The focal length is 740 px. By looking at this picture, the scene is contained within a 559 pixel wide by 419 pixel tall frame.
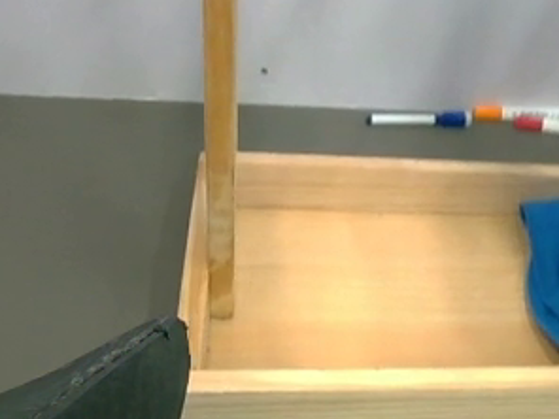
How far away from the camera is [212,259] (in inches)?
19.71

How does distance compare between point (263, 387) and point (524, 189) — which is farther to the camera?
point (524, 189)

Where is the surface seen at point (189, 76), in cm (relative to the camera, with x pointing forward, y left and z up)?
(75.3, 8.6, 13.1)

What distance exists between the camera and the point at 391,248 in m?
0.604

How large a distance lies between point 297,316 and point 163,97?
0.319 meters

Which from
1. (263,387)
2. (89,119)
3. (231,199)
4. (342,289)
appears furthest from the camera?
(89,119)

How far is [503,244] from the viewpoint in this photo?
24.01 inches

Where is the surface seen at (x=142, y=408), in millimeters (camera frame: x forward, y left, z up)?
(127, 23, -33)

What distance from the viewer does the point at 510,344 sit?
52.6cm

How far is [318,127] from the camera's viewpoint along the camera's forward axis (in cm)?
74.6

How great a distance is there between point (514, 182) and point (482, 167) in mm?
32

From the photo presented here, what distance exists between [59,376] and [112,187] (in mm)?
555

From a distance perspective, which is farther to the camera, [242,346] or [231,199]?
[242,346]

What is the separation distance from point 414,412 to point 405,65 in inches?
15.91

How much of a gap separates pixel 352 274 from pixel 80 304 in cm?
20.1

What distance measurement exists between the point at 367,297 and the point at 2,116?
0.394 m

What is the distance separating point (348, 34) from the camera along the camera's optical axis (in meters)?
0.726

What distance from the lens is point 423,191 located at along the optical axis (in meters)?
0.624

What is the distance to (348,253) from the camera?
596mm

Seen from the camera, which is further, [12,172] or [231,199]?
[12,172]

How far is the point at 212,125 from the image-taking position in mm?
434

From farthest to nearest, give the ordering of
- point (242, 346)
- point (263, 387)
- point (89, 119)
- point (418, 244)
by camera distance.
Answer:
point (89, 119) > point (418, 244) > point (242, 346) > point (263, 387)

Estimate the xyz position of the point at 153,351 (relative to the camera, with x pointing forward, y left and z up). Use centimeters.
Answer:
(13.4, 2.2, -2.5)
